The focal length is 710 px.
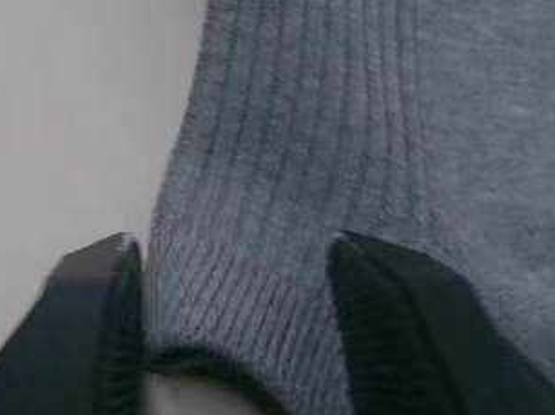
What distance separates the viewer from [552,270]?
116 mm

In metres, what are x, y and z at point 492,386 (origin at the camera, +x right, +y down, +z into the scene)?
(0.019, 0.016, 0.067)

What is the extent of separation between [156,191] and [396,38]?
50mm

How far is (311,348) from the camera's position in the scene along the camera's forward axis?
0.097 m

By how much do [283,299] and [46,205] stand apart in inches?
1.51

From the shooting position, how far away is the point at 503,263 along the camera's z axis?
0.112 meters

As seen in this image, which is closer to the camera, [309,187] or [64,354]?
[64,354]

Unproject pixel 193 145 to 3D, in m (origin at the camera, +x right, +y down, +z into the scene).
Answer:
(-0.013, -0.009, 0.104)

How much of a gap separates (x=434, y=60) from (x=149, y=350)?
0.235 ft

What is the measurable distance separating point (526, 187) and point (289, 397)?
56 millimetres

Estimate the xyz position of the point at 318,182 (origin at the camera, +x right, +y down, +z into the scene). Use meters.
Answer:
(0.006, -0.004, 0.108)

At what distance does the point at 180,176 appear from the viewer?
0.102m

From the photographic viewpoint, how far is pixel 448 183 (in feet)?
0.383

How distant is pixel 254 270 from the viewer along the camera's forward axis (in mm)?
99

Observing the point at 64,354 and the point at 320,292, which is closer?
the point at 64,354

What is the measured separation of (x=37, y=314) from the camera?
7.1cm

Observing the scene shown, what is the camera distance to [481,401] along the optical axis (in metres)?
0.066

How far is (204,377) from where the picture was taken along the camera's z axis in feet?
0.311

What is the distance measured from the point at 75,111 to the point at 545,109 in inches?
3.24

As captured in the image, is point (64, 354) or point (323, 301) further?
point (323, 301)

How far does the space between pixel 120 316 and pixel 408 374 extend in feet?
0.099
